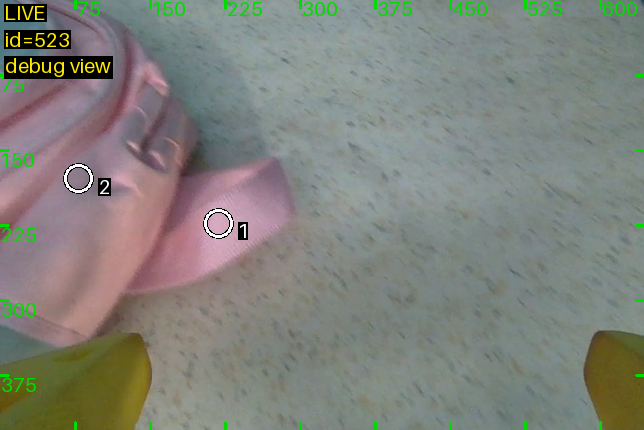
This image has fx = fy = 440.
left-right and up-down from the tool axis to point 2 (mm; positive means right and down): (-104, -7)
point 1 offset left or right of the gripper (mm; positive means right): -61
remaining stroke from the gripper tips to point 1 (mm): 90
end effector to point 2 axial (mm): 75
